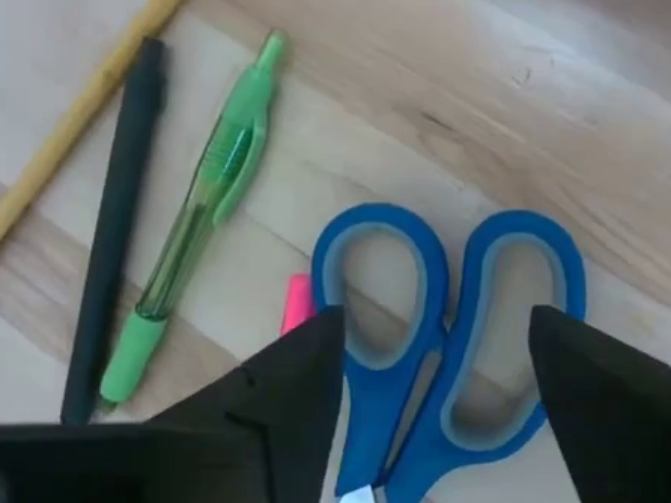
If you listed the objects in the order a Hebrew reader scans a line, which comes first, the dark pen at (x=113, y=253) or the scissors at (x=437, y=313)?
The scissors
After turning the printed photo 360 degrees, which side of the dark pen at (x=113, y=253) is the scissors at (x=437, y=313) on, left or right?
Right
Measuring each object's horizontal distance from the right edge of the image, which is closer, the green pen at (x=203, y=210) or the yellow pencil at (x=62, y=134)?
The green pen
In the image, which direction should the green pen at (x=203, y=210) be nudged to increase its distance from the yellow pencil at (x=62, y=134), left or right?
Right
